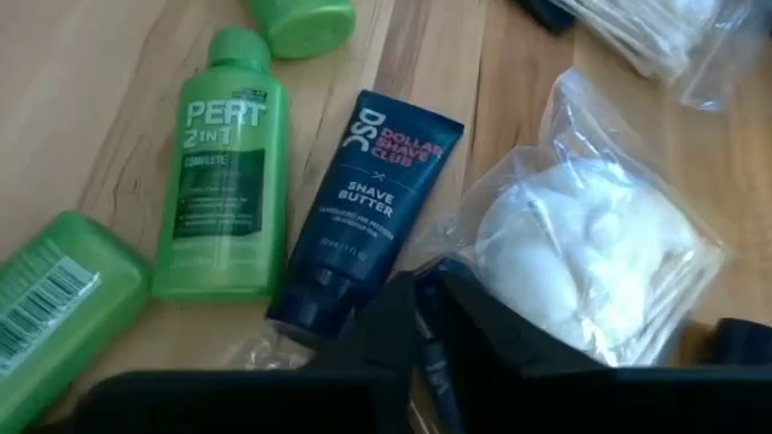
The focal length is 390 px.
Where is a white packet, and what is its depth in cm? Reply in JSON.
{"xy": [591, 251], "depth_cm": 11.9}
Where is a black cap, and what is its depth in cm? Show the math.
Pixel: (311, 311)
Endpoints: (291, 338), (339, 274)
Size in pixels = √((339 - 291)² + (338 - 274)²) = 80 px
True size ≈ 2.3 cm
Depth = focal length · true size / size in pixels = 390 · 2.3 / 80 = 11.2 cm
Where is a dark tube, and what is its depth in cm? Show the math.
Pixel: (398, 142)
Endpoints: (311, 345), (414, 106)
Size in pixels = √((414 - 311)² + (345 - 106)²) = 260 px
True size ≈ 8.8 cm
Depth = focal length · true size / size in pixels = 390 · 8.8 / 260 = 13.2 cm
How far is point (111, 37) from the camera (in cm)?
16.2
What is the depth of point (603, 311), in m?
0.113
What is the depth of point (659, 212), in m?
0.132
